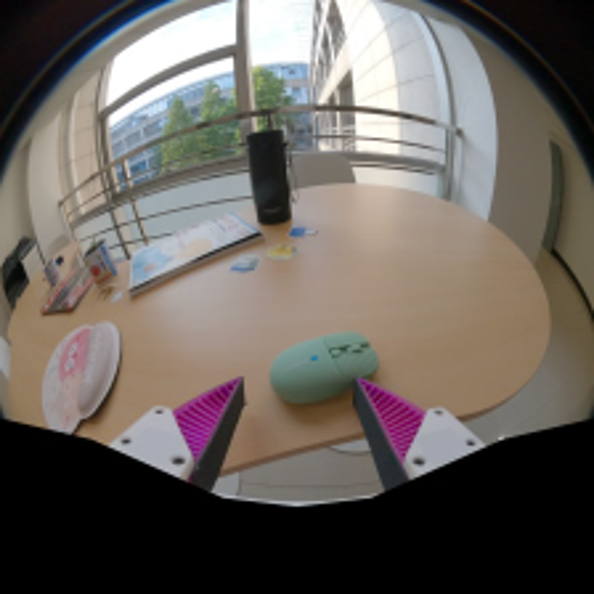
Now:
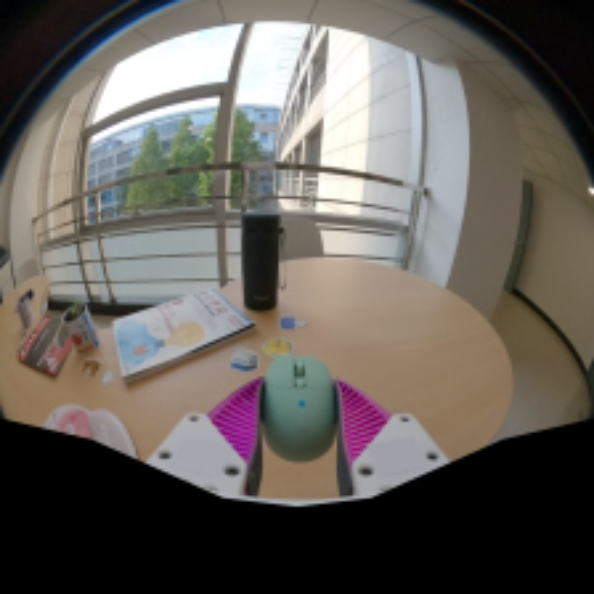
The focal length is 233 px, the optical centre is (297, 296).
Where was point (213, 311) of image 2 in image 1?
[225, 228]
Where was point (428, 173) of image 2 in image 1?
[458, 114]
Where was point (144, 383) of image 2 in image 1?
[148, 293]
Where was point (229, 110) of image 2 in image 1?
[245, 67]
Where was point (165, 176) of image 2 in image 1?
[191, 132]
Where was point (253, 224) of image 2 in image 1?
[256, 140]
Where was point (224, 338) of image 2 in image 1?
[229, 245]
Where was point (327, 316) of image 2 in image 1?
[342, 226]
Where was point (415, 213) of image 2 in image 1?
[450, 152]
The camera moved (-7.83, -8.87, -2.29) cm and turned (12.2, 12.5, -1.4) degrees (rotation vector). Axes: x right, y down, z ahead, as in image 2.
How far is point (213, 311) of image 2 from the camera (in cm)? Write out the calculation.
Same point in image 1: (225, 228)
Lens distortion: small
Without the rotation = (225, 228) rotated by (-12.2, -12.5, 1.4) degrees = (170, 273)
Parallax in x = 170 - 213 = -43 px
Pixels from centre = 170 - 297 = -127 px
Depth = (focal length * move right - pixels from centre * move ahead) / parallax = (233 * (-7.83) - (-127) * (-2.29)) / (-43) = (-1824.39 - 290.83) / (-43) = -2115.22 / (-43) = 49.2 cm
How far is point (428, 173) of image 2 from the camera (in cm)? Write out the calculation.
Same point in image 1: (458, 114)
Lens distortion: too large to triangulate
Depth ≈ 147.5 cm
